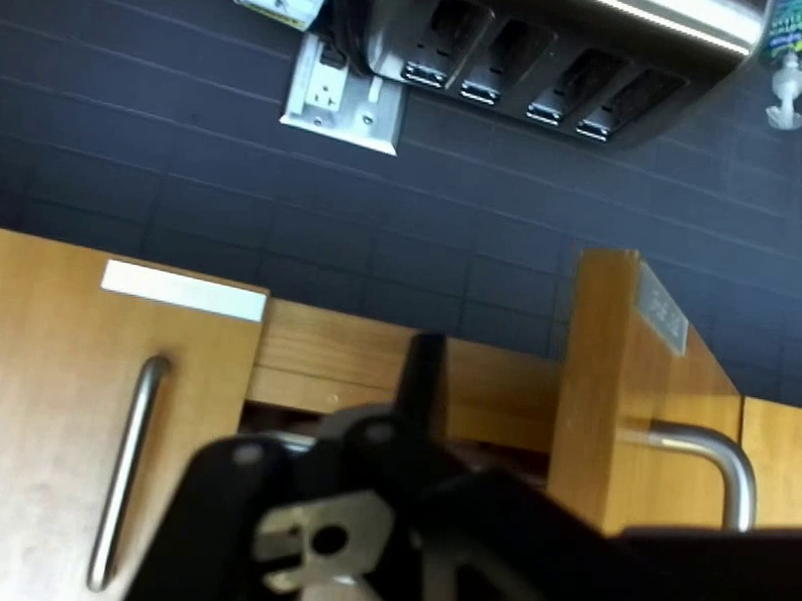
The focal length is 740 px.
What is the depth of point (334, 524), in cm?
11.3
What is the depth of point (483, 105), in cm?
73.1
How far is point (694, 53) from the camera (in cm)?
57.9
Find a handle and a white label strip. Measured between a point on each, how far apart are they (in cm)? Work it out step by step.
Handle: at (154, 371), depth: about 34.1 cm
White label strip: at (131, 280), depth: about 37.0 cm
Difference in the image plane: about 4.9 cm
Depth difference = 37.0 - 34.1 = 2.9 cm
Straight-line distance = sqrt(difference in the image plane^2 + depth difference^2) = sqrt(4.9^2 + 2.9^2) = 5.7 cm
